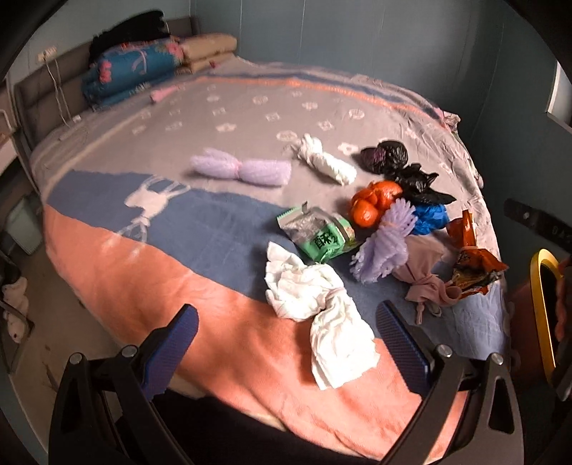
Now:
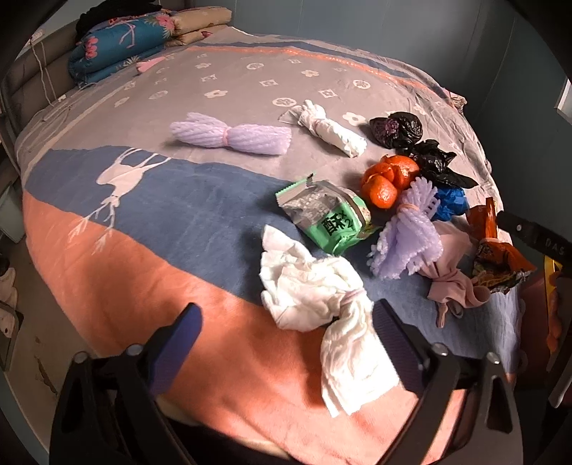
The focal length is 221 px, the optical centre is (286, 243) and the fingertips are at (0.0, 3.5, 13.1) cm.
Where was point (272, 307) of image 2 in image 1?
[273, 301]
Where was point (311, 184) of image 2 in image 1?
[305, 209]
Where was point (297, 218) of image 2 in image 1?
[295, 237]
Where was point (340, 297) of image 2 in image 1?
[325, 294]
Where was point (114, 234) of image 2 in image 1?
[146, 248]
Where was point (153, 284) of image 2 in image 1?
[180, 286]
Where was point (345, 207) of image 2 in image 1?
[331, 227]
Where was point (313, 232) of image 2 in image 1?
[307, 247]
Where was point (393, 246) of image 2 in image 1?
[371, 256]
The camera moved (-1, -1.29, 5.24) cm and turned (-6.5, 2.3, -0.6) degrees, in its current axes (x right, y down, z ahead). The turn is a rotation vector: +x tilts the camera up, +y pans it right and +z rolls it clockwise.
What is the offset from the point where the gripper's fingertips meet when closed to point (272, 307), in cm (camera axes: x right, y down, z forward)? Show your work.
Match in image 1: (273, 301)
Lens distortion: small
Without the rotation = (273, 301) rotated by (6.5, -2.3, 0.6) degrees = (264, 275)
Parallax in y = 275 - 307 = -32 px
Pixels from centre = 275 - 243 = 32 px
Depth = (focal length * move down - pixels from centre * move ahead) / parallax = (221 * (-1.29) - 32 * 5.24) / (-32) = (-285.09 - 167.68) / (-32) = -452.77 / (-32) = 14.1 cm
Right of the camera = (x - centre x) * depth / focal length = (272 - 286) * 14.1 / 221 = -0.9 cm
Down from the camera = (y - centre y) * depth / focal length = (307 - 243) * 14.1 / 221 = 4.1 cm
From the fingertips = (right, down, depth) - fingertips = (-0.9, 4.1, 14.1) - (0.0, 3.5, 13.1) = (-0.9, 0.6, 1.0) cm
Between the fingers? maybe
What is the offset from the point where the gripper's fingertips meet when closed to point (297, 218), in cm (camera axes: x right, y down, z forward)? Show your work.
Match in image 1: (295, 237)
Lens distortion: small
Without the rotation = (295, 237) rotated by (6.5, -2.3, 0.6) degrees = (286, 212)
Parallax in x = 286 - 297 = -11 px
Pixels from centre = 286 - 286 = 0 px
Depth = (focal length * move right - pixels from centre * move ahead) / parallax = (221 * (-1) - 0 * 5.24) / (-11) = (-221 - 0) / (-11) = -221 / (-11) = 20.1 cm
Right of the camera = (x - centre x) * depth / focal length = (297 - 286) * 20.1 / 221 = 1.0 cm
Down from the camera = (y - centre y) * depth / focal length = (218 - 243) * 20.1 / 221 = -2.3 cm
From the fingertips = (right, down, depth) - fingertips = (1.0, -2.3, 20.1) - (0.0, 3.5, 13.1) = (1.0, -5.8, 7.0) cm
Between the fingers? no
